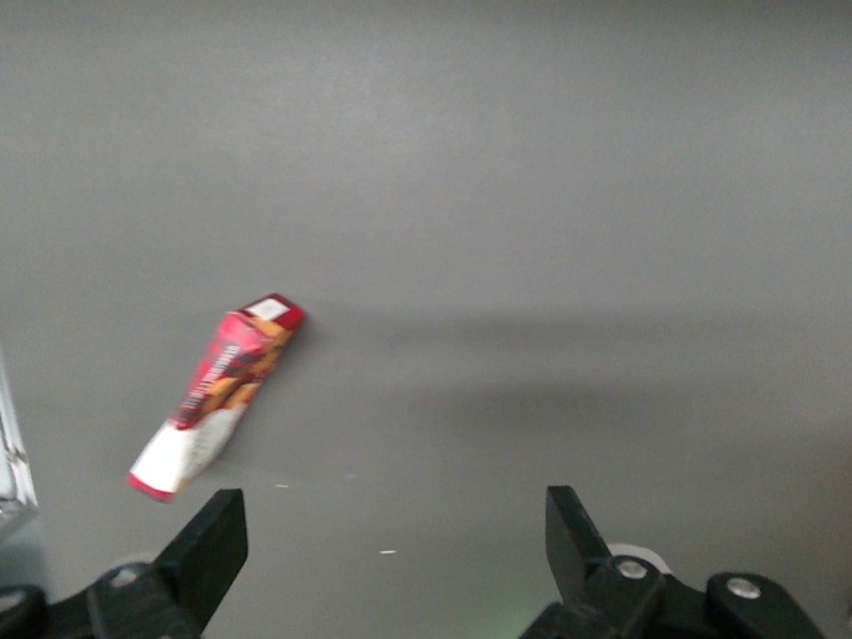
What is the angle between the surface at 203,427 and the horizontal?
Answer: Approx. 82 deg.
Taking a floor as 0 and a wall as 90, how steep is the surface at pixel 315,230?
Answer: Approx. 0 deg.
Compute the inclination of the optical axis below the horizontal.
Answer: Approx. 76 deg.
